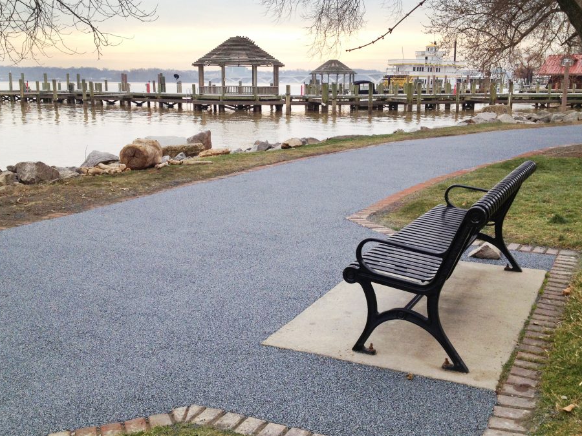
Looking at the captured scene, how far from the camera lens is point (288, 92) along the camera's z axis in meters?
50.7

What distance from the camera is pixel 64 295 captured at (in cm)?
482

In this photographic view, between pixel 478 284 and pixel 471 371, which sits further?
pixel 478 284

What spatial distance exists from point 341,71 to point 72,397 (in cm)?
6001

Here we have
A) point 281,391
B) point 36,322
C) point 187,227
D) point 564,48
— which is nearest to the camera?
point 281,391

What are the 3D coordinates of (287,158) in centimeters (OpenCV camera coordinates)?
(-7, -120, 1263)

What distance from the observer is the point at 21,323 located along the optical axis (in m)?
4.26

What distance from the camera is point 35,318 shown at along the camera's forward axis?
4.37 m

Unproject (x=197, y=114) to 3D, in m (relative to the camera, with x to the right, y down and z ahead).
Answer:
(-7.55, -8.41, 50.71)

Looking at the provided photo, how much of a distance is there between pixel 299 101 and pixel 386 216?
4764cm

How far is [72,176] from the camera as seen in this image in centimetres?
1155

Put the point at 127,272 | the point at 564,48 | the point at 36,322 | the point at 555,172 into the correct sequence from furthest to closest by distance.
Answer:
the point at 564,48 → the point at 555,172 → the point at 127,272 → the point at 36,322

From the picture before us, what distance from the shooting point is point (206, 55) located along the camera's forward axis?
162 feet

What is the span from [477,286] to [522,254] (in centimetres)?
114

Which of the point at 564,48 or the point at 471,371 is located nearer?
the point at 471,371

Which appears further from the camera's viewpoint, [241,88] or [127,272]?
[241,88]

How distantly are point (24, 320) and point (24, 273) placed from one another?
3.85 feet

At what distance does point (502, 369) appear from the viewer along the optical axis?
349 cm

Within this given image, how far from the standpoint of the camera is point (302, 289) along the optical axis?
4938 millimetres

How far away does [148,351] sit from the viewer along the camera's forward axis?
3.82 metres

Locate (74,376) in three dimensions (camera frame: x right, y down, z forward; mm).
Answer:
(-1207, 888, 3502)

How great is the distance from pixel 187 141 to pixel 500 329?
16.8 meters

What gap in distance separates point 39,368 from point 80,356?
0.80 feet
